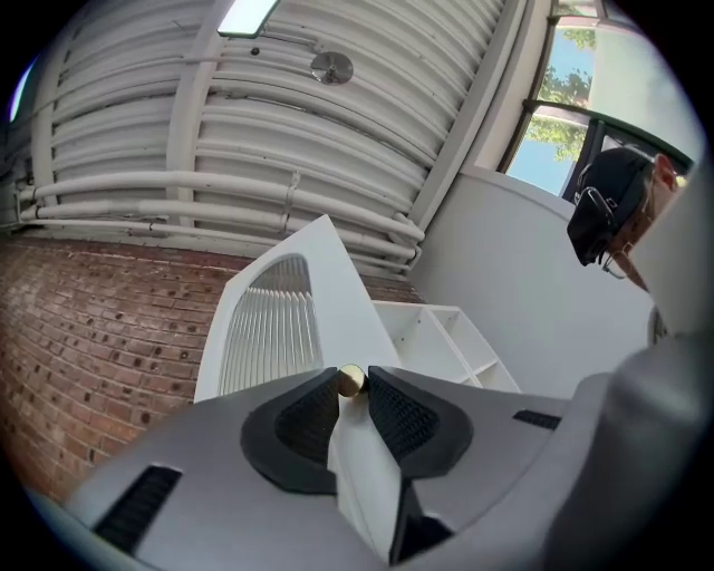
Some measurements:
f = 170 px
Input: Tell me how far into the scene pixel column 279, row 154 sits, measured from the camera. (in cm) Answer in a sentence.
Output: Looking through the camera, pixel column 279, row 154 is about 92.8 centimetres away.
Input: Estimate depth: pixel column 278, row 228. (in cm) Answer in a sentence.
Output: From where the picture was taken, pixel column 278, row 228 is about 88.1 centimetres away.
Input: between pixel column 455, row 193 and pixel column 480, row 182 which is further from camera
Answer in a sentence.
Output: Of pixel column 455, row 193 and pixel column 480, row 182, the camera is farther from pixel column 455, row 193.
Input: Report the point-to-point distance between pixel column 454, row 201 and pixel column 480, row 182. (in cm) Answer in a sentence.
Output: The distance separating pixel column 454, row 201 and pixel column 480, row 182 is roughly 25.8 centimetres.
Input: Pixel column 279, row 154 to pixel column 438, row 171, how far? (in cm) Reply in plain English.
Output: Straight-line distance, pixel column 279, row 154 to pixel column 438, row 171: 126.2 centimetres.
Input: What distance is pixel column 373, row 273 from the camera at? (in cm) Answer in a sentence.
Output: The range from the camera to pixel column 373, row 273 is 144.0 centimetres.
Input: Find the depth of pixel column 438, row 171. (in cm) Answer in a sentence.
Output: Looking through the camera, pixel column 438, row 171 is about 118.4 centimetres away.
